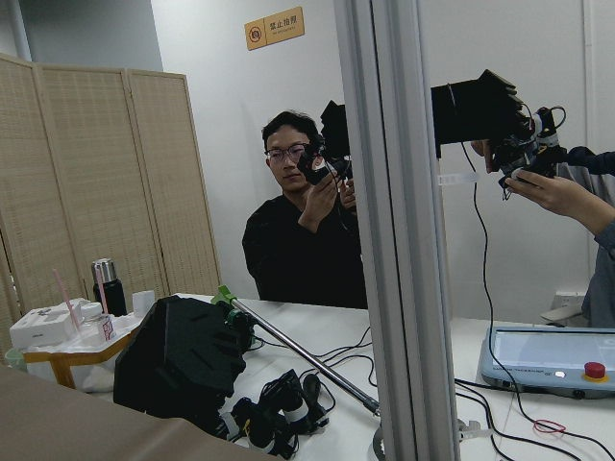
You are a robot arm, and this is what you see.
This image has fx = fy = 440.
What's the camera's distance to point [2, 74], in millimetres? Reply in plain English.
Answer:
From the lens, point [2, 74] is about 1599 mm away.
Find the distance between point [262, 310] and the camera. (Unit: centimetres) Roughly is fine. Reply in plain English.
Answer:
Point [262, 310] is at a depth of 134 cm.
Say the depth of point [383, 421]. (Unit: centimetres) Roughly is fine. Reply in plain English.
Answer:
The z-distance from the camera to point [383, 421] is 40 cm.
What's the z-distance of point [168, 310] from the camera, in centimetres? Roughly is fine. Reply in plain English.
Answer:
In camera coordinates, point [168, 310] has a depth of 85 cm.
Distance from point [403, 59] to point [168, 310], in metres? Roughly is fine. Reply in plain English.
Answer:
From point [168, 310] to point [403, 59] it is 0.68 m.
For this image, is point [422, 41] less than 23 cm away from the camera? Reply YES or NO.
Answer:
NO
